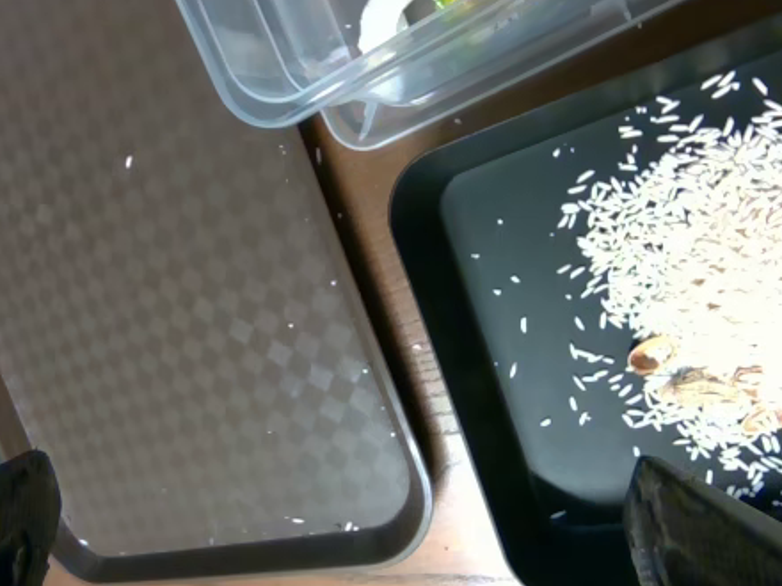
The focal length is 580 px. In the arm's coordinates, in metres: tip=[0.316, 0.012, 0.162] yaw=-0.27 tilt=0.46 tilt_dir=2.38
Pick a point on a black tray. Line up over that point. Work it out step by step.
Black tray: at (478, 192)
Spot straight below the gripper: (493, 299)
Gap right in the picture ≈ -0.008 m
Gap up in the picture ≈ 0.044 m
Picture right, in the arm's axes = (cos(yaw), sin(yaw)) = (cos(-0.27), sin(-0.27)) = (0.964, -0.267)
Picture up, in the arm's axes = (-sin(yaw), cos(yaw)) = (0.267, 0.964)
Move = gap right × picture right + gap up × picture up = -0.008 × (0.964, -0.267) + 0.044 × (0.267, 0.964) = (0.004, 0.045) m
Goal = tip + move = (0.316, 0.012) + (0.004, 0.045) = (0.320, 0.057) m
Length of the move = √(0.004² + 0.045²) = 0.045 m
Lined up already (within 0.02 m)? 0.045 ≥ 0.02, so no
